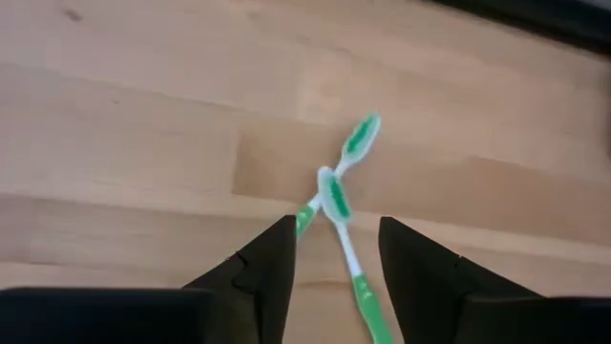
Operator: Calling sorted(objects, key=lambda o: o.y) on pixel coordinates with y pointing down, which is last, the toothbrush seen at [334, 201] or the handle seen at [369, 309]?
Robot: the handle
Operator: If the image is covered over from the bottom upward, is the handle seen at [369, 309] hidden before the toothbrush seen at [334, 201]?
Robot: yes
